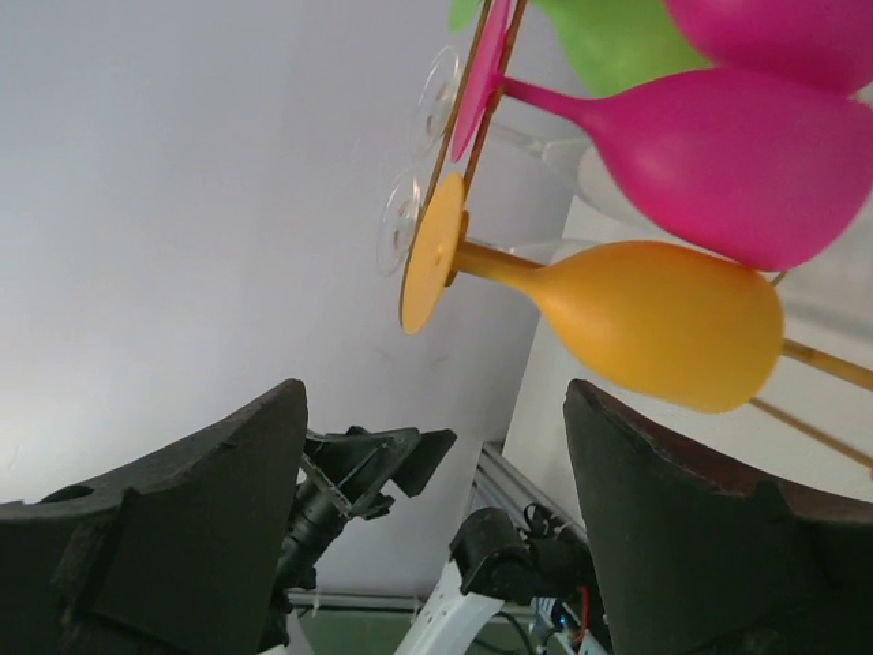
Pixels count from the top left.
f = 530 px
Is the thin pink disc on the left or right of the gripper as seen in the photo? Right.
How much further along its pointing direction must the tool tip go to reach the level of the thin pink disc? 0.147 m.
